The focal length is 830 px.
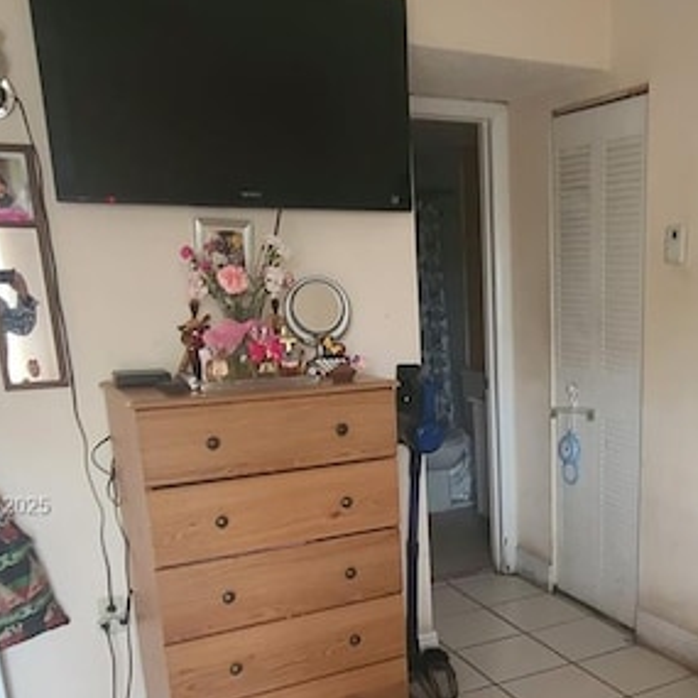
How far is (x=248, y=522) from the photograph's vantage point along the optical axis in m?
2.21

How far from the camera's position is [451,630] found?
130 inches

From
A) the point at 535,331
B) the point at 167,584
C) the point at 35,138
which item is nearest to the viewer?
the point at 167,584

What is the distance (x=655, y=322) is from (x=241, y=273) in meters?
1.42

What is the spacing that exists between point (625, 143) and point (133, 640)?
239cm

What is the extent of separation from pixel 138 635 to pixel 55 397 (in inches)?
29.3

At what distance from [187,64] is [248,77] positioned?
0.53 ft

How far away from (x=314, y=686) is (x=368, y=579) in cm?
34

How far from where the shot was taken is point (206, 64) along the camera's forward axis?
2.56 meters

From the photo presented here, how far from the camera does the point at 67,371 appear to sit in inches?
102

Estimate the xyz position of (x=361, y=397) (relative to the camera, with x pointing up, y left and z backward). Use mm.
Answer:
(-142, -43, -2319)

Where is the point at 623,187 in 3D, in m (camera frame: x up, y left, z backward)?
(0.58, -1.01, -3.03)

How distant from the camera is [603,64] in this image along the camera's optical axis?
10.2 feet

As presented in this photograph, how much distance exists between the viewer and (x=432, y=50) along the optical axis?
9.61 feet

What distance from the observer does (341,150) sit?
2.70m

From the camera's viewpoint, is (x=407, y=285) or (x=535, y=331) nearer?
(x=407, y=285)

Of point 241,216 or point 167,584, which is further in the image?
point 241,216

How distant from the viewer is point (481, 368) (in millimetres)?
4328

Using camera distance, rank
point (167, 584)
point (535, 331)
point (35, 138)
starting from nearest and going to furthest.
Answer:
point (167, 584) < point (35, 138) < point (535, 331)

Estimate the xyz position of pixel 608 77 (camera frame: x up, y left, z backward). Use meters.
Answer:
(0.98, -0.97, -3.13)

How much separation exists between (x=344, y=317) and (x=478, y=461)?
2.36 m

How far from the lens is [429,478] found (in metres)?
4.99

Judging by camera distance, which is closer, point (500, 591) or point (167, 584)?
point (167, 584)
